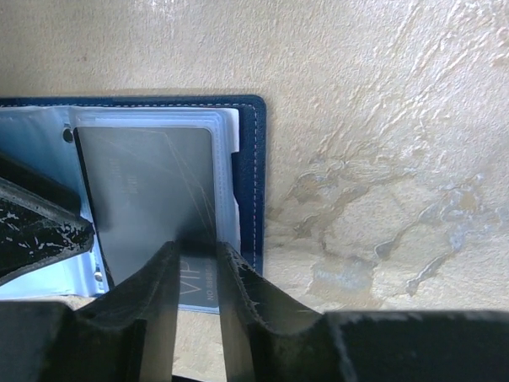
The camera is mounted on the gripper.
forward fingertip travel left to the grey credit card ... 2.9 centimetres
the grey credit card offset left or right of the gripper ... Left 2.1 centimetres
